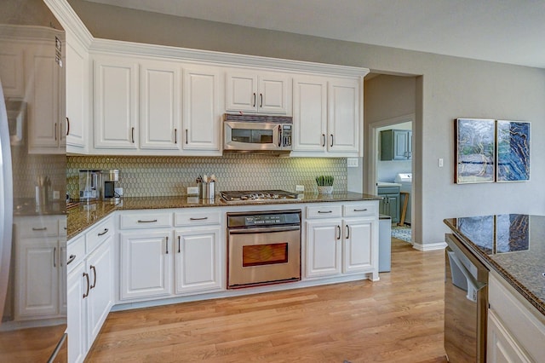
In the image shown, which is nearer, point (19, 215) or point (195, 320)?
point (19, 215)

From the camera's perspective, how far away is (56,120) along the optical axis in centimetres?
101

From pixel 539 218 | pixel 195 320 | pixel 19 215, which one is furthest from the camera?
pixel 195 320

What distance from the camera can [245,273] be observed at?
2805 millimetres

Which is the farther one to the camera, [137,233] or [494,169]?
[494,169]

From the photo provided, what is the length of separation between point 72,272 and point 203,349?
1.02 metres

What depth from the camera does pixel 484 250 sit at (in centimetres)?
126

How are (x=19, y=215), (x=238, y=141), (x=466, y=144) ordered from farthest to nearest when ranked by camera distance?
(x=466, y=144) → (x=238, y=141) → (x=19, y=215)

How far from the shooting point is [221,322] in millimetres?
2398

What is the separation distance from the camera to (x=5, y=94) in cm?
64

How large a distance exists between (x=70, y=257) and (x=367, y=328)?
6.84ft

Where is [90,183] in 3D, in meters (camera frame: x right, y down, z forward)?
(-1.74, 0.02, 2.82)

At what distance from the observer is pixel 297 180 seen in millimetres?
3674

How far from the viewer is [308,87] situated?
10.8 feet

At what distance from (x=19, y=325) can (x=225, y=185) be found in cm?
271

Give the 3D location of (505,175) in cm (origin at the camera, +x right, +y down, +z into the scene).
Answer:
(377, -9, 478)

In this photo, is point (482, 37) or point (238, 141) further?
point (482, 37)

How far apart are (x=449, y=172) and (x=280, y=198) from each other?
3.03m

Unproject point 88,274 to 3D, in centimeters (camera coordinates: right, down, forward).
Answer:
(-115, 58, 185)

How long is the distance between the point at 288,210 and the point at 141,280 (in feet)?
4.76

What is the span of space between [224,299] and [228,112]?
6.11ft

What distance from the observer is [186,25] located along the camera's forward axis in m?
3.25

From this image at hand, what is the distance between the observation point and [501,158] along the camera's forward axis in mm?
4730
